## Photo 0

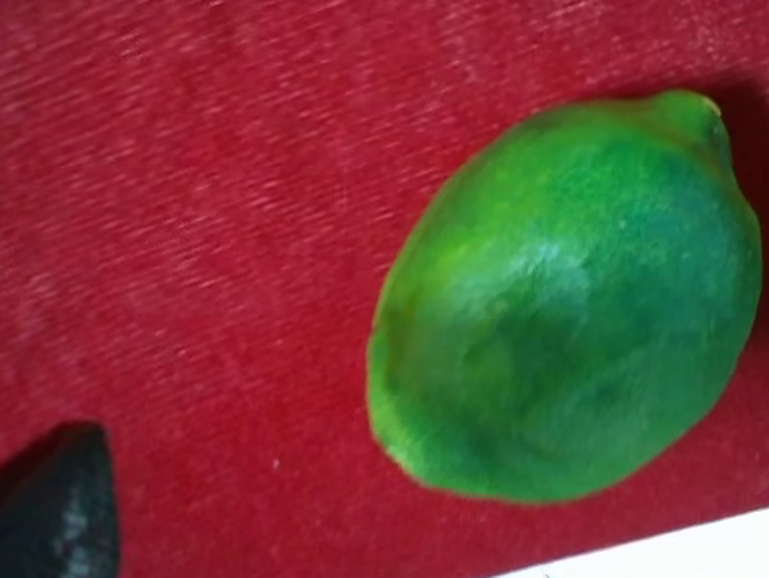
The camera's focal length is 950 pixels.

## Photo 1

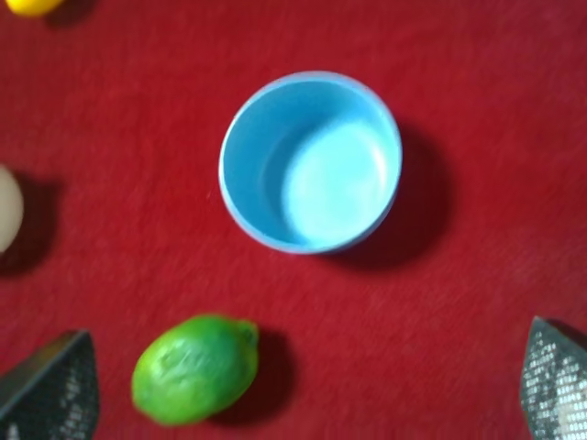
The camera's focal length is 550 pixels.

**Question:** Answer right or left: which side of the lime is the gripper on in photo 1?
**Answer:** right

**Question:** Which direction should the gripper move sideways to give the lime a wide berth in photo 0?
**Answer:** left

